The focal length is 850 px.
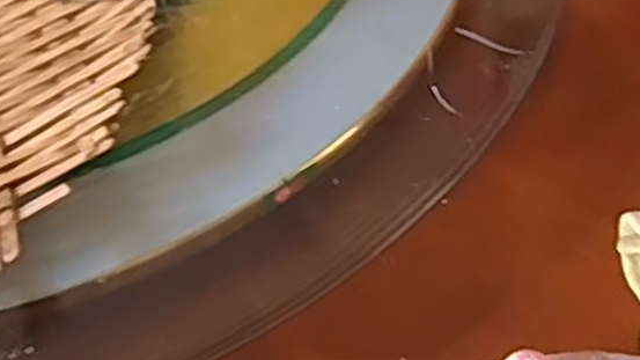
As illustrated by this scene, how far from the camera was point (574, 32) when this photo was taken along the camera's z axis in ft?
1.545

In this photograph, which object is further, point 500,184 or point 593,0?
point 593,0

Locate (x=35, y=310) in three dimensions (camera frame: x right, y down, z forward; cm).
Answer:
(-10.7, 5.0, 36.4)

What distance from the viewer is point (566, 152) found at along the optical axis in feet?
1.388

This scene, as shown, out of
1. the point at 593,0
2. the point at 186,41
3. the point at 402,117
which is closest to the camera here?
the point at 402,117

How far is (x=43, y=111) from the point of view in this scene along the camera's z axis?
37.8 centimetres

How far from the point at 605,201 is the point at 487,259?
0.068 meters

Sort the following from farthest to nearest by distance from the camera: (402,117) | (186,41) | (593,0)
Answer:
1. (593,0)
2. (186,41)
3. (402,117)

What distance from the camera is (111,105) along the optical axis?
36.7cm

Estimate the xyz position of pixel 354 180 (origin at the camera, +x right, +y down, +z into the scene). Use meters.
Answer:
(0.016, 0.000, 0.387)

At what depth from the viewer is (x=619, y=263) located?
1.249ft

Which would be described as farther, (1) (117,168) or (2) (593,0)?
(2) (593,0)

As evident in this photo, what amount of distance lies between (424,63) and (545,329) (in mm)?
135

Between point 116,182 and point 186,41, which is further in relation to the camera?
point 186,41

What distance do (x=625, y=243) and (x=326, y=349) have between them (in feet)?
0.473

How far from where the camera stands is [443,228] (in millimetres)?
399

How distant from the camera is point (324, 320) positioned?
37.0 cm

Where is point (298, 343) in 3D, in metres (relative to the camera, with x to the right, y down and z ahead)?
(-0.007, 0.067, 0.366)

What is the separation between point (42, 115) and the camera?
0.376 m

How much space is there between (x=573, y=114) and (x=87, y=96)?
23.5 cm

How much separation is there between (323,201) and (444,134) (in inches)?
2.42

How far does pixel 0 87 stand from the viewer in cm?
39.3

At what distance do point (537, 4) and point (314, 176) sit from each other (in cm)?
14.8
